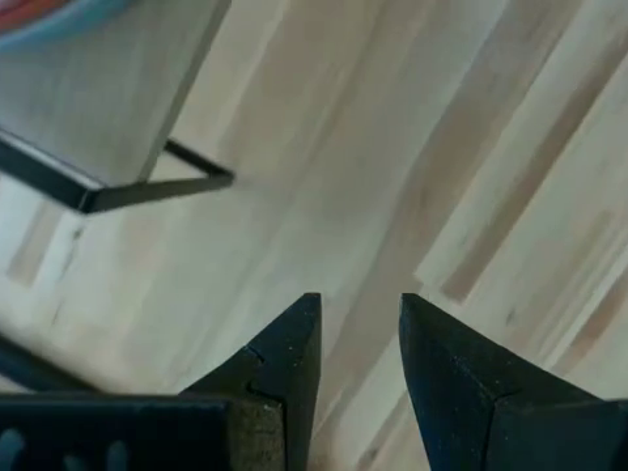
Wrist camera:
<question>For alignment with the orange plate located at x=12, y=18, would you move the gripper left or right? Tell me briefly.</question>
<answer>Looks like left.</answer>
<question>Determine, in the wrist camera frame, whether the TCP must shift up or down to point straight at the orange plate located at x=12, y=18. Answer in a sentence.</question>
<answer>It has to go up to point at the orange plate located at x=12, y=18.</answer>
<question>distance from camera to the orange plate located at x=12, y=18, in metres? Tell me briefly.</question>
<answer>Somewhere near 0.126 m.</answer>
